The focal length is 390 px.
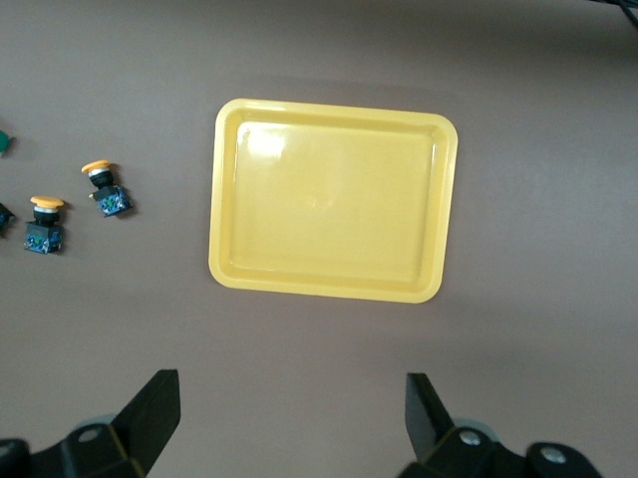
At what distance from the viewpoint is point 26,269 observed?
58.6 centimetres

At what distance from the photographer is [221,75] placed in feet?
1.811

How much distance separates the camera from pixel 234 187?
0.567 m

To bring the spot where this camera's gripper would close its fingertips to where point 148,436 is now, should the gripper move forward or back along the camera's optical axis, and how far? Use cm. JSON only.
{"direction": "back", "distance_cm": 4.1}

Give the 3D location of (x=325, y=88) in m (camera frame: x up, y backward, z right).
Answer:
(0.218, -0.551, 0.006)

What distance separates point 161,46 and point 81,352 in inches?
18.88

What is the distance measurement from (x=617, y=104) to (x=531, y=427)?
49.6cm

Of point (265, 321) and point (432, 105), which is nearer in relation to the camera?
point (432, 105)

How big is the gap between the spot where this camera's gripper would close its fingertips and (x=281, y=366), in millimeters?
452

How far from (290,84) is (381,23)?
153mm

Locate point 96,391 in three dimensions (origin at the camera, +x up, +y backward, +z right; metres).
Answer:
(-0.239, -0.603, -0.356)

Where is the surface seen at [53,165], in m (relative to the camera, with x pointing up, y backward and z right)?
(0.112, -0.570, -0.400)

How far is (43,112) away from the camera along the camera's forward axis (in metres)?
0.562

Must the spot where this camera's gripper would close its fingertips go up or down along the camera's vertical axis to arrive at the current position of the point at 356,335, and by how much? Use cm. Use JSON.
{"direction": "down", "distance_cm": 8.4}

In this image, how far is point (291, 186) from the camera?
22.27 inches

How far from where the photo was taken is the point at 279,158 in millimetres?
562

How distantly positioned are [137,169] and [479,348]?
1.901 feet

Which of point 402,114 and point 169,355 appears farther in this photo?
point 169,355

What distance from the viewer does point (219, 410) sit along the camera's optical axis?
0.601 m

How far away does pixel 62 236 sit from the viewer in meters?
0.581

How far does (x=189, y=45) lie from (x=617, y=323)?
75.2cm

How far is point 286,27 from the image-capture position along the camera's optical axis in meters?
0.543

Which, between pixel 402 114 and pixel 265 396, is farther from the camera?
pixel 265 396

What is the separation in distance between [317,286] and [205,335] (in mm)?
191

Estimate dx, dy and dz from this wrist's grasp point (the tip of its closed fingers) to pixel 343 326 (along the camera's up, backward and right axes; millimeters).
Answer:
(-70, -420, 44)
